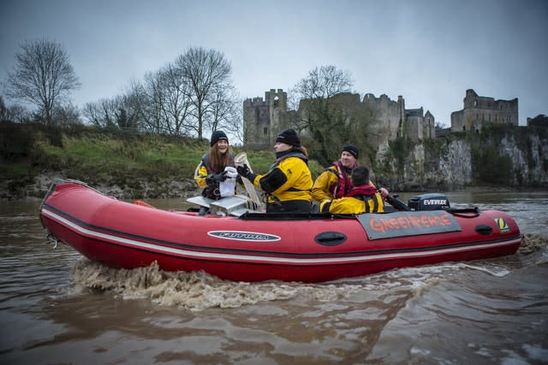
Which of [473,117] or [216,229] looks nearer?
[216,229]

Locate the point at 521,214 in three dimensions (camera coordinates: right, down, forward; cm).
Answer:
(754, 97, 1036)

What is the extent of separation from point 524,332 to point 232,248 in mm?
2533

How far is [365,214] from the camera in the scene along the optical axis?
435 cm

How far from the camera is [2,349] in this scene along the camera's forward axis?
2.20m

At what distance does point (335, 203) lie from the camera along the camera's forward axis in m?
4.58

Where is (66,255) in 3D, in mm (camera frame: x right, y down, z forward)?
(-3070, 1076, 5020)

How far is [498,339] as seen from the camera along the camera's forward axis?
2402 millimetres

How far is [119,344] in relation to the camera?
2.28 metres

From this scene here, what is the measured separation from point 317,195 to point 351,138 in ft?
86.9

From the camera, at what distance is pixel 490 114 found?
50.8 metres

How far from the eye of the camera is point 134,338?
237 centimetres

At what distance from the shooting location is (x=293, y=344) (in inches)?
90.6

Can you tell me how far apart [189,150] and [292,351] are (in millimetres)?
23068

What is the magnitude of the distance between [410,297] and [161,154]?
20878mm

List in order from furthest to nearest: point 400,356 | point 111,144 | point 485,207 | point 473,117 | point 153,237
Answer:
point 473,117
point 111,144
point 485,207
point 153,237
point 400,356

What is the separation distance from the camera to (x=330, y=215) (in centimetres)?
427

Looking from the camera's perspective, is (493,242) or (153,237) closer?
(153,237)

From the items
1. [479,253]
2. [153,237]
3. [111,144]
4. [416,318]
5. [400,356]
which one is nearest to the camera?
[400,356]

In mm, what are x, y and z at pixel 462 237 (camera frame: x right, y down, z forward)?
(2637, 765, 4742)

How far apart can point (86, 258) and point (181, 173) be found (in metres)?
16.0

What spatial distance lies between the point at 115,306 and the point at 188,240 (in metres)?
0.87

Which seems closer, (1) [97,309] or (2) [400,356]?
(2) [400,356]
